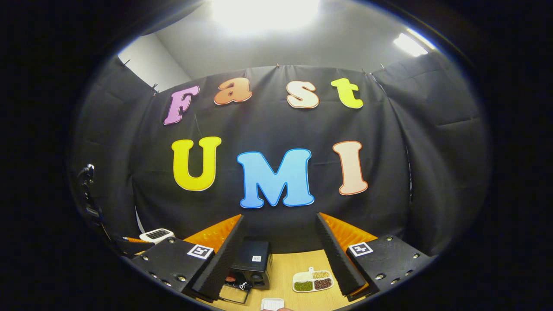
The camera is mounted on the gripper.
Question: What depth does the camera see the spot at pixel (191, 66) at?
Answer: 1391 mm

Question: Distance from the oven @ (253, 261) to the spot at pixel (189, 176)?
Answer: 540 mm

Question: I need to know which of the oven @ (253, 261) and the spot at pixel (328, 181) is farther from the camera.
Answer: the spot at pixel (328, 181)

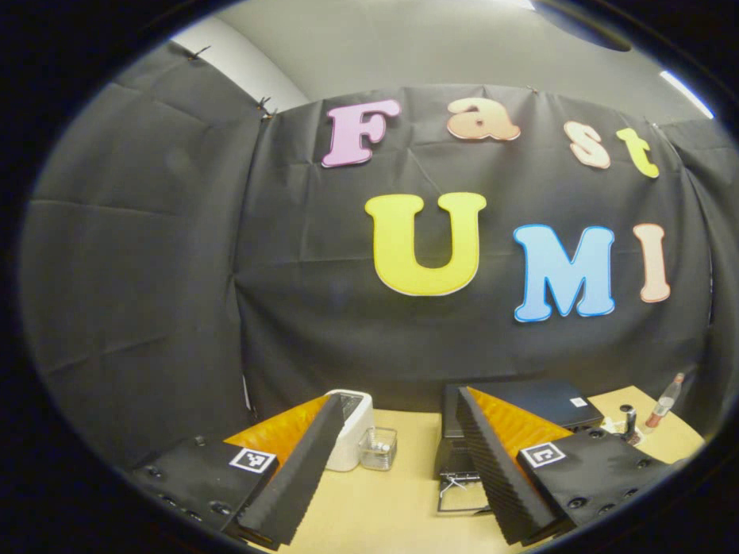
Question: What depth does the camera see the oven @ (518, 398) at?
Answer: 441 mm

Question: Distance from the spot at pixel (329, 211) to the white box @ (352, 421)?
Answer: 687 mm

Question: I need to know which of the white box @ (352, 421) and the spot at pixel (474, 437) is farther from the camera.
Answer: the white box @ (352, 421)

